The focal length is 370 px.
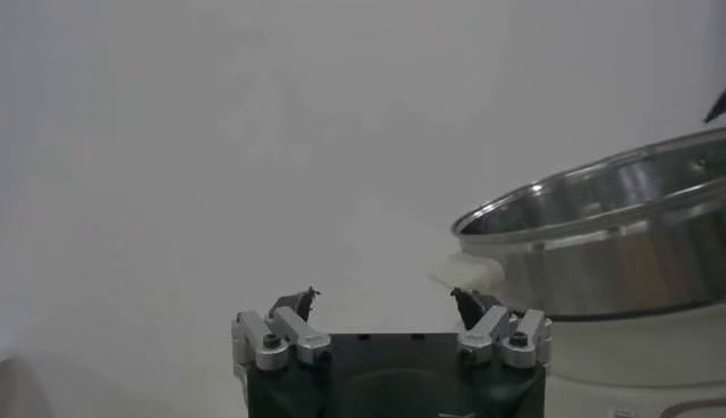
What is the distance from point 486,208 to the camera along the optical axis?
466mm

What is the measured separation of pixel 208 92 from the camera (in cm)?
56.4

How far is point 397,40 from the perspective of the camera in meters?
0.597

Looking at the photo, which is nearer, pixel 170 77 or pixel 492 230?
pixel 492 230

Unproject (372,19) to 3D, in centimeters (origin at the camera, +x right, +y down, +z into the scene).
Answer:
(1.2, -30.1, 58.7)

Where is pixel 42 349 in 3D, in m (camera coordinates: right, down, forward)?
(-0.495, 0.212, 0.567)

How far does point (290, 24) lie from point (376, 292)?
447 millimetres

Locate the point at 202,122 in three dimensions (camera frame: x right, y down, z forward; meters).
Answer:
(-0.248, -0.135, 0.568)

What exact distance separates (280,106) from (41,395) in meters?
0.580

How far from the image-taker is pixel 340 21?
0.581 metres

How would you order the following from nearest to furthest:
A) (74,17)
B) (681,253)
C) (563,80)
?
1. (681,253)
2. (74,17)
3. (563,80)

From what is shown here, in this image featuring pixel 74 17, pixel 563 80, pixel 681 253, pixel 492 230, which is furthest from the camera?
pixel 563 80

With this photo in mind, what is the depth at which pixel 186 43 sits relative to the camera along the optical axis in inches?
21.79

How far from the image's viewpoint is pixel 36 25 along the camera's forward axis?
1.725 ft

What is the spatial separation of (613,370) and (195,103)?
59.7 cm

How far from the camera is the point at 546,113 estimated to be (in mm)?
652

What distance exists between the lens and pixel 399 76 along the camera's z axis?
0.603 metres

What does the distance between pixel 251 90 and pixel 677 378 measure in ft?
1.919

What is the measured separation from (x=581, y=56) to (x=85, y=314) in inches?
36.59

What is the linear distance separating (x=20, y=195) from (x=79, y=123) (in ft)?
0.453

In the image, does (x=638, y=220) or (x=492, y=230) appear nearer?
(x=638, y=220)

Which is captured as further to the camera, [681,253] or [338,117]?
[338,117]

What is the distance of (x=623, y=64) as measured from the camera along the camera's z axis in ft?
2.205
